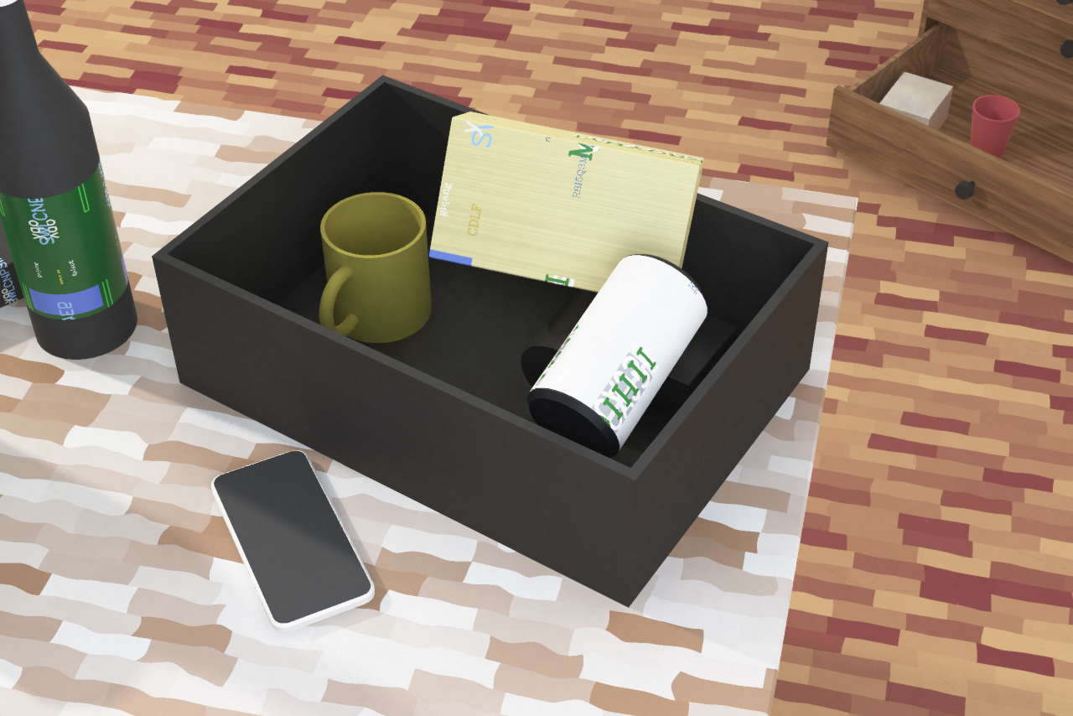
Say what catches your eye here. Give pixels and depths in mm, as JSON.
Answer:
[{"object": "phone", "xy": [292, 541], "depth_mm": 1056}, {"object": "box", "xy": [558, 201], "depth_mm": 1067}]

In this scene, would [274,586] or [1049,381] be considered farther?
[1049,381]

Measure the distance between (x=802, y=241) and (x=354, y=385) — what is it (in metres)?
0.321

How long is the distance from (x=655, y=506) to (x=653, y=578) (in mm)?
70

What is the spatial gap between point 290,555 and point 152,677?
0.384 feet

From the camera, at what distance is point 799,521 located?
42.37 inches

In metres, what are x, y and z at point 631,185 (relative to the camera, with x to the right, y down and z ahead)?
(0.062, -0.113, 1.057)

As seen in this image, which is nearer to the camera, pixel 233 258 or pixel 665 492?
pixel 665 492

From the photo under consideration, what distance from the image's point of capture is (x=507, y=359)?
1188 millimetres

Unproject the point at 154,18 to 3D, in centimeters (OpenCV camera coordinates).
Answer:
(-66.9, -59.5, 282.7)

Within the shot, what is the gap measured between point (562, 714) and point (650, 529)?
0.413ft

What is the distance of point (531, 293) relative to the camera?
4.075ft

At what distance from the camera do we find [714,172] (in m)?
2.490

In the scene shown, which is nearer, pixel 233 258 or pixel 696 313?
pixel 696 313

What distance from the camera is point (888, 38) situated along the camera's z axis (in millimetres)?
2763

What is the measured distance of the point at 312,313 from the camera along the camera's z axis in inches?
48.31

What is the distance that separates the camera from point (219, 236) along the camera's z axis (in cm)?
113.9

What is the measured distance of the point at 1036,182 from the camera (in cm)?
227.8
